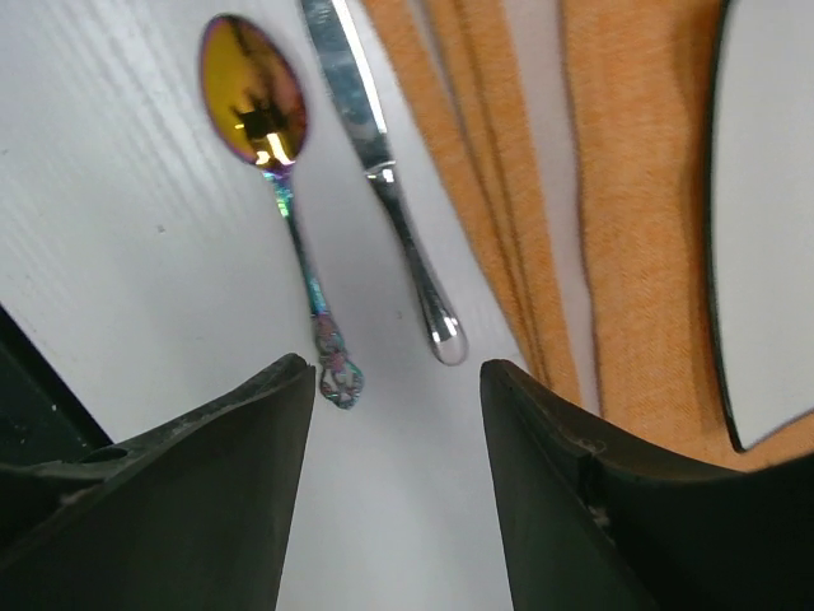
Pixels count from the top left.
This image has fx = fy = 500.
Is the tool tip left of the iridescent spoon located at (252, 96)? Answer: No.
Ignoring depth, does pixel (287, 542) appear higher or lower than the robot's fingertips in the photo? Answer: Lower.
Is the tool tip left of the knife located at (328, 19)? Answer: No.
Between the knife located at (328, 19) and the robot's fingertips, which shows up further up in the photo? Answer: The knife located at (328, 19).
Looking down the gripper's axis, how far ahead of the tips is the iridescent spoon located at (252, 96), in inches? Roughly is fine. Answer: Roughly 3 inches.
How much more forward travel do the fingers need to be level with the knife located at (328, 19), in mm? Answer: Roughly 106 millimetres.
